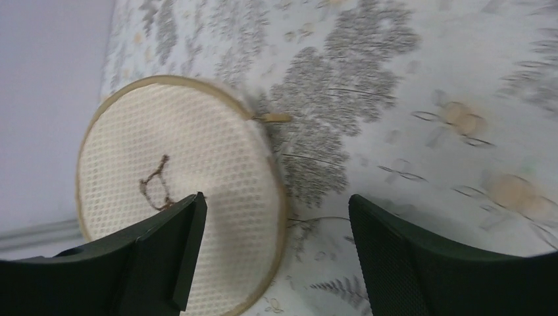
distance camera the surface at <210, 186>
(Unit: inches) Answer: Looks like 6.5in.
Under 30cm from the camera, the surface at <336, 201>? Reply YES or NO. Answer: YES
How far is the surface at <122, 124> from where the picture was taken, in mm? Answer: 188mm.
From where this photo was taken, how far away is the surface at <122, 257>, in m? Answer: Looks like 0.070m.
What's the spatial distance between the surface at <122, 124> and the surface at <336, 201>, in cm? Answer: My estimate is 14.8cm.
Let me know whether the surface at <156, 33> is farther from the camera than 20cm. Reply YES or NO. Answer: YES
